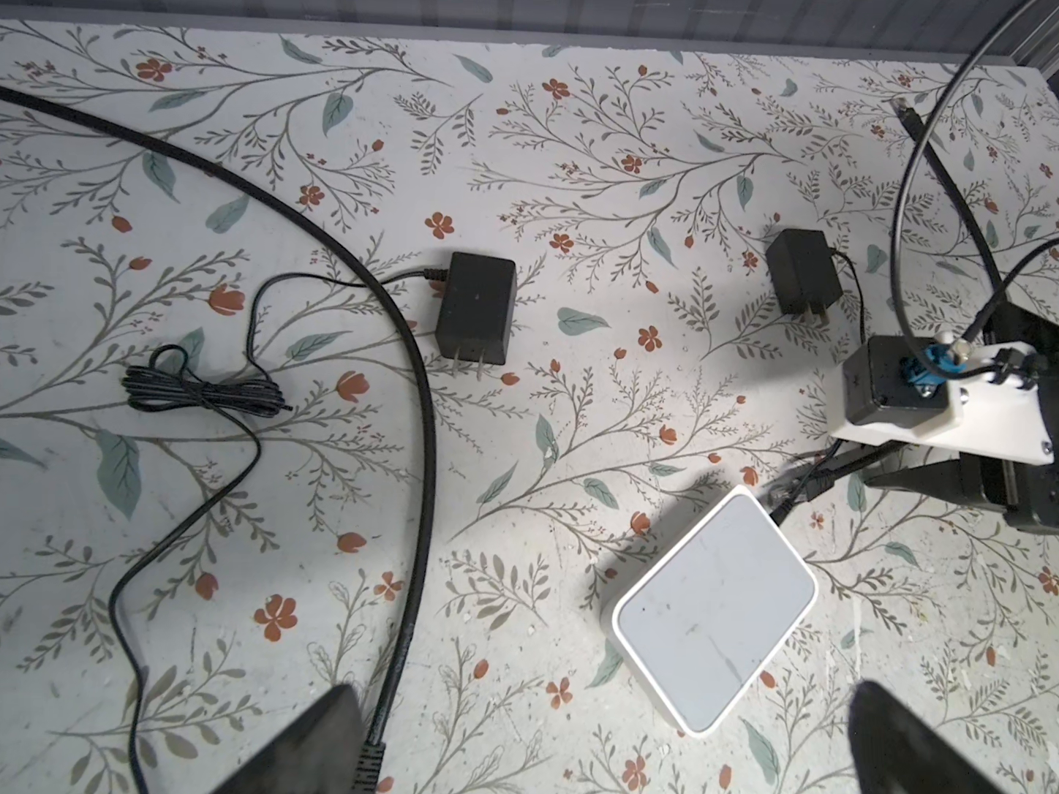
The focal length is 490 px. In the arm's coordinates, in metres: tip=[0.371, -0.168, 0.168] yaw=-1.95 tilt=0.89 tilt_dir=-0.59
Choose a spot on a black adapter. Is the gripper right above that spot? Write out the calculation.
Black adapter: at (479, 294)
Going straight down, the gripper lands at: (520, 677)
Offset right in the picture ≈ -0.034 m
Offset up in the picture ≈ 0.173 m
Picture right, in the arm's axes = (cos(yaw), sin(yaw)) = (cos(-1.95), sin(-1.95)) = (-0.370, -0.929)
Picture up, in the arm's axes = (-sin(yaw), cos(yaw)) = (0.929, -0.370)
Move = offset right * picture right + offset up * picture up = -0.034 * (-0.370, -0.929) + 0.173 * (0.929, -0.370) = (0.173, -0.032) m
New position = tip + move = (0.371, -0.168) + (0.173, -0.032) = (0.544, -0.200) m
Length of the move = sqrt(0.173^2 + (-0.032)^2) = 0.176 m
Lined up (within 0.02 m)? 0.176 >= 0.02, so no
